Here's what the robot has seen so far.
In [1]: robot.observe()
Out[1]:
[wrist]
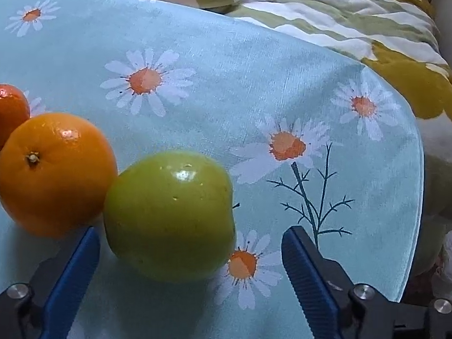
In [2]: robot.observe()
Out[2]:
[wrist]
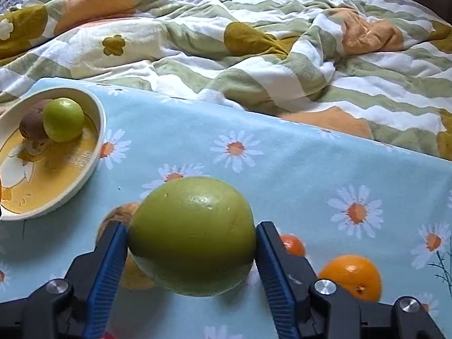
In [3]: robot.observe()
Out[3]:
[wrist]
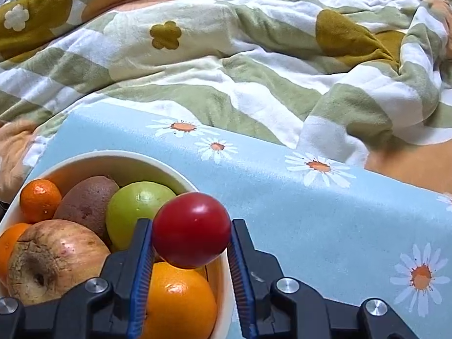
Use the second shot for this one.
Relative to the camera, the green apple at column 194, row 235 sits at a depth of 10.4 centimetres.
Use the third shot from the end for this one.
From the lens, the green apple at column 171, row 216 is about 10.0 centimetres away.
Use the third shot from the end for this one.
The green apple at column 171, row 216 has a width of 5.0 centimetres.
